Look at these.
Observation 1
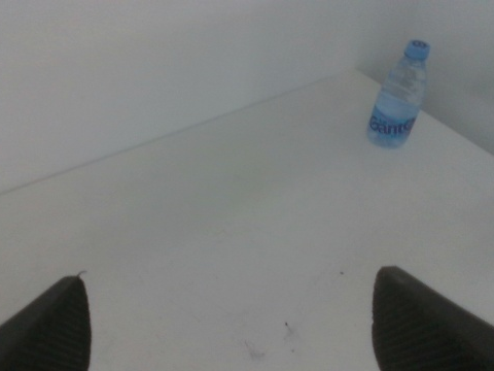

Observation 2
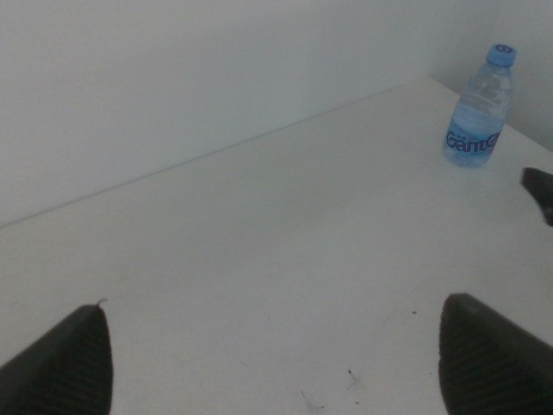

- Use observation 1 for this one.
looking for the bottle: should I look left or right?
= right
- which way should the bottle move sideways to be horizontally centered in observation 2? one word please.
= left
